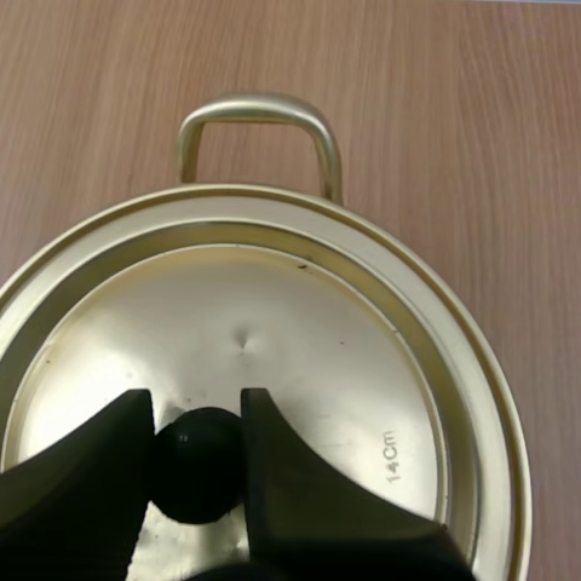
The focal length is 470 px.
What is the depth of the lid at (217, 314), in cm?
13.9
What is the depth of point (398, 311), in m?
0.141
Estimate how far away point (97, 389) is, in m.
0.145
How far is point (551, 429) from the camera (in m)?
0.195
